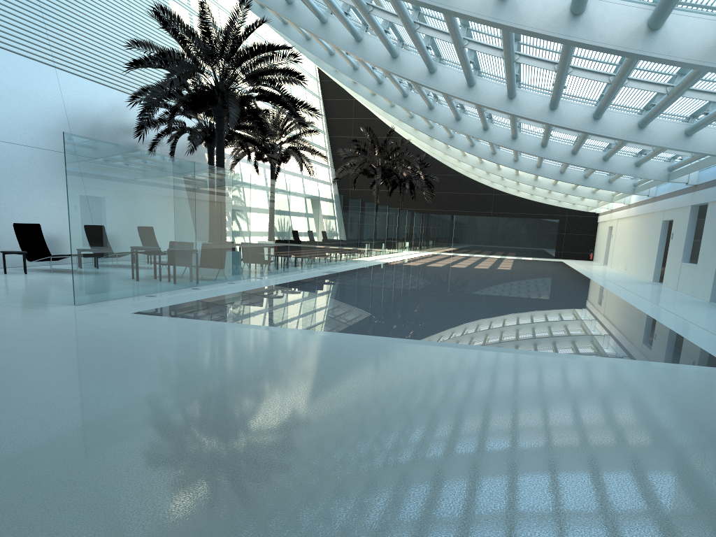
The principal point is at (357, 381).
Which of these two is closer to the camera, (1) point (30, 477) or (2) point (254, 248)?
(1) point (30, 477)

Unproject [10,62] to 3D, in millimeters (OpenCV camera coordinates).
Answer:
(-9523, -8742, 16688)

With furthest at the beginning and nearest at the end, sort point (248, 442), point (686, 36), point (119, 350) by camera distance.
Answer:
point (686, 36)
point (119, 350)
point (248, 442)

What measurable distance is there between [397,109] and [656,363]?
21.4 meters

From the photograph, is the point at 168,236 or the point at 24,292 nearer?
the point at 24,292

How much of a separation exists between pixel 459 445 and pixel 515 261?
34.9 m

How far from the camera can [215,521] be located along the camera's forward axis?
3029mm

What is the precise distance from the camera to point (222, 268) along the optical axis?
579 inches

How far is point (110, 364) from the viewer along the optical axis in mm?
6116

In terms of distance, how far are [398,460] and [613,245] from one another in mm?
33849

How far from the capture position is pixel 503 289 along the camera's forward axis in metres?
17.2

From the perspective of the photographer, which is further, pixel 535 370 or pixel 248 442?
pixel 535 370

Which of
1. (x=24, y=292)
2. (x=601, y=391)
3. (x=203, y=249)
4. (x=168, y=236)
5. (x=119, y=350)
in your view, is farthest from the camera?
(x=203, y=249)

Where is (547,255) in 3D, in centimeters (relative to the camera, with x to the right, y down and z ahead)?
(1309, -871, 4203)

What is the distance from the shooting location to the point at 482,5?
798cm

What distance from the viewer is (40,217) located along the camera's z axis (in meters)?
17.1

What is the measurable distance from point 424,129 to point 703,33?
19464mm

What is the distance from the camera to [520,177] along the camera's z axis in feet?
101

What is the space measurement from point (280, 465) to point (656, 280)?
23.0 metres

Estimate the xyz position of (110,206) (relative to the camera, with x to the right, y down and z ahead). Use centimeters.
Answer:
(-426, -301, 1047)

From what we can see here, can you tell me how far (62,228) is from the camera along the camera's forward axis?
1791 cm

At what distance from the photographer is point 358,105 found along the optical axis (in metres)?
44.2

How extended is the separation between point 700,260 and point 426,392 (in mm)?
15124
